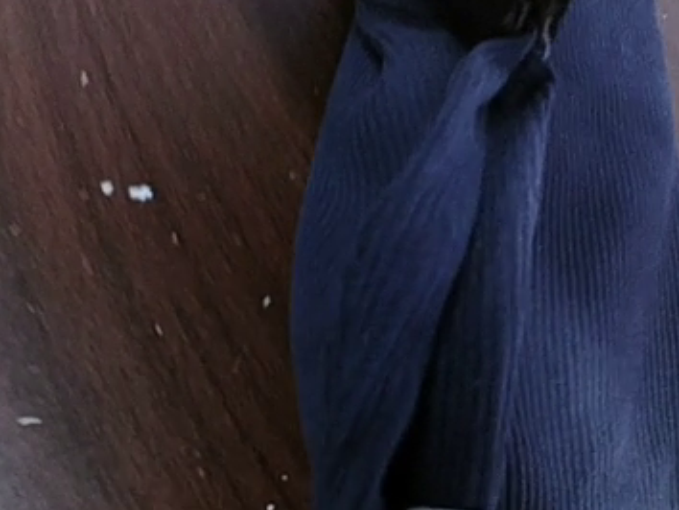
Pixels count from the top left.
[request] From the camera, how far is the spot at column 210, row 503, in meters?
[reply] Its depth is about 0.11 m.
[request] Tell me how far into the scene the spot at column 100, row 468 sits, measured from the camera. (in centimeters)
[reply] The spot at column 100, row 468 sits about 11 cm away.
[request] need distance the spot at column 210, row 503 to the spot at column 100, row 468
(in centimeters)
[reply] It comes to 2 cm.
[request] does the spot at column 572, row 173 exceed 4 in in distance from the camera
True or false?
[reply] true
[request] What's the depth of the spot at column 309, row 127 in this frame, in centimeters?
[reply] The depth is 15 cm.
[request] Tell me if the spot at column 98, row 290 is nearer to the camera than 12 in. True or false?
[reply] true
